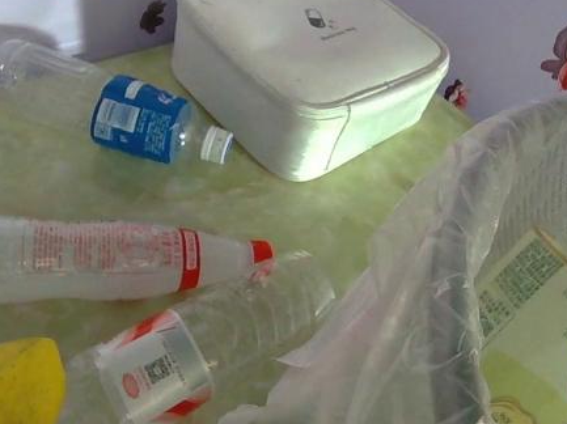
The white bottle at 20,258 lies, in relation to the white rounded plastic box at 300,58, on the left side of it in the image.
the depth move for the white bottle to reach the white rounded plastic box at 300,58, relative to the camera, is farther
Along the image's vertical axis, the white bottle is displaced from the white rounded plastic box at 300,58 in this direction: down.
